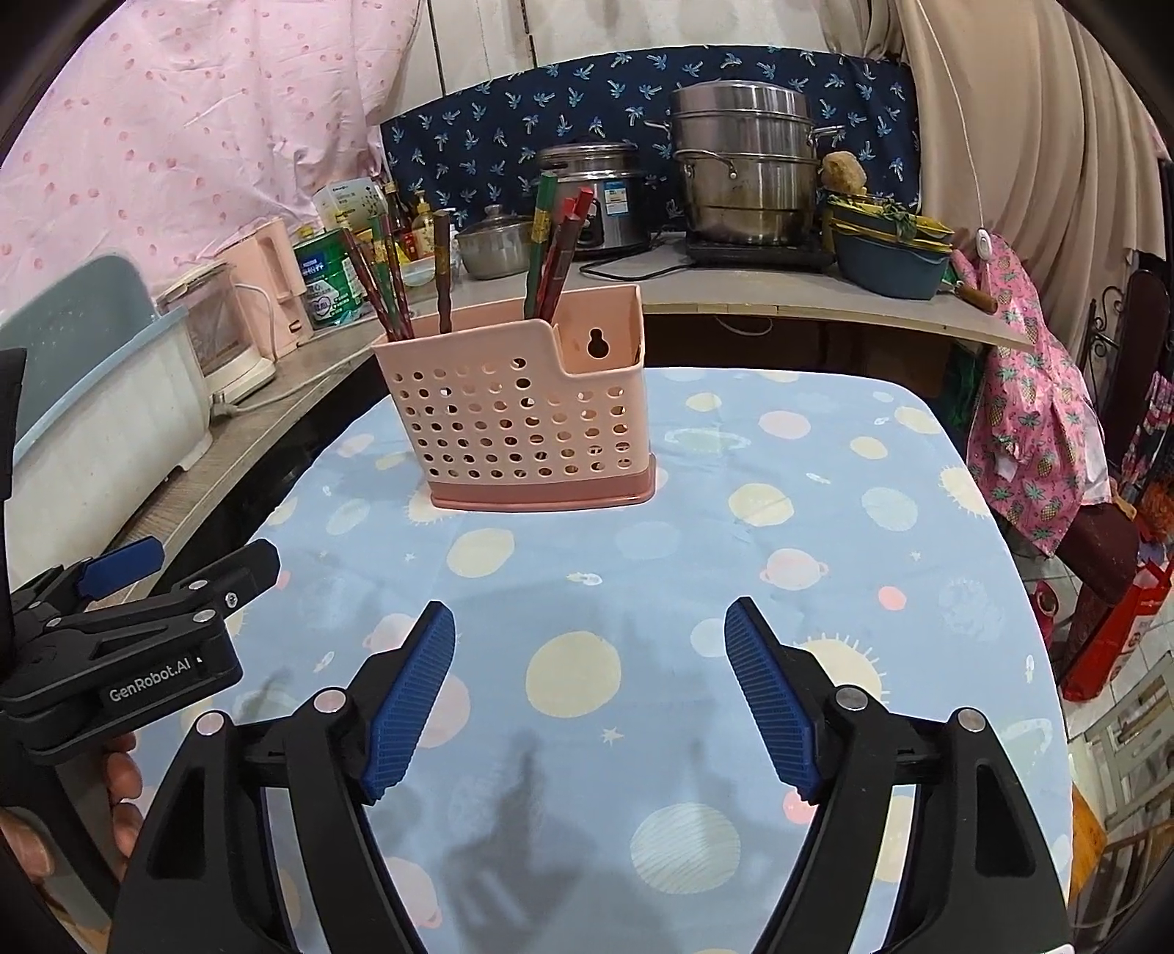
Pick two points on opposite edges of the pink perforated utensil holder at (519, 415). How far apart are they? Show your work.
Physical size ≈ 16.0 cm
Opposite edges: (503, 301), (530, 511)
Size in the image = √((530 - 503)² + (511 - 301)²) = 212 px
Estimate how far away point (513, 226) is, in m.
0.802
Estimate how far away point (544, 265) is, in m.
0.225
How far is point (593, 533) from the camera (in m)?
0.318
